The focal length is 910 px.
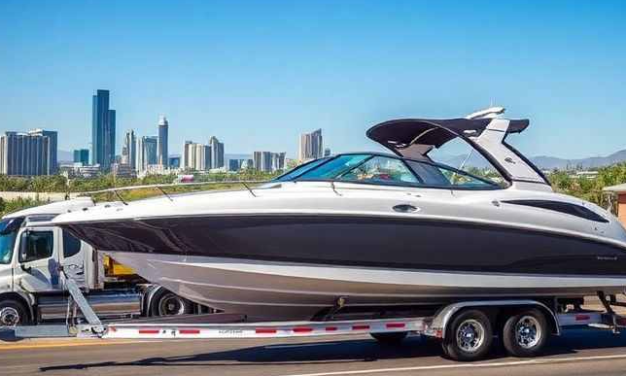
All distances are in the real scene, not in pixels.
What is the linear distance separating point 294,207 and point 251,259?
0.88m

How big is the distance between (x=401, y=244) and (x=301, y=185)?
1.59 meters

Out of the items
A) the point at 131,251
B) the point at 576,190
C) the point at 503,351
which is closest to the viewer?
the point at 131,251

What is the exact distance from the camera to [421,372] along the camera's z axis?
12415mm

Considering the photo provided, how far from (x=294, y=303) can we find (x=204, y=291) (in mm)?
1229

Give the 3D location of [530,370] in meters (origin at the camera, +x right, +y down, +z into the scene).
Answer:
(3.02, 2.54, 12.63)

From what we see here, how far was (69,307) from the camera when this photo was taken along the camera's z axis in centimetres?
1291

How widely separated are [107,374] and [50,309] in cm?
443

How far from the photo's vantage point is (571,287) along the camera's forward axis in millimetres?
13796

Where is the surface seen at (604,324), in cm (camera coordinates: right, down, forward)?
(456, 213, 1421)

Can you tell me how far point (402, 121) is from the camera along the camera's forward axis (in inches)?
557

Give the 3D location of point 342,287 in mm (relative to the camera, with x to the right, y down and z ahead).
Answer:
(401, 1341, 12299)

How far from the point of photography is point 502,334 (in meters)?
13.4

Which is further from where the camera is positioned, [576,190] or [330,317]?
[576,190]

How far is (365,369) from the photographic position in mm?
12654

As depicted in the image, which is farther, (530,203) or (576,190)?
(576,190)

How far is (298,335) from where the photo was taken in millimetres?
12113

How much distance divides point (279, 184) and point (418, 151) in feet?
9.84

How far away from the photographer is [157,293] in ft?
52.3

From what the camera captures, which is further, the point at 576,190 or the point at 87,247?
the point at 576,190

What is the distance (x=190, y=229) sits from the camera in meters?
11.6

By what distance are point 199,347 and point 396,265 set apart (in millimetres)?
3870

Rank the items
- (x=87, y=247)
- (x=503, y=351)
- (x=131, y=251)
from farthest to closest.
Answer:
(x=87, y=247), (x=503, y=351), (x=131, y=251)
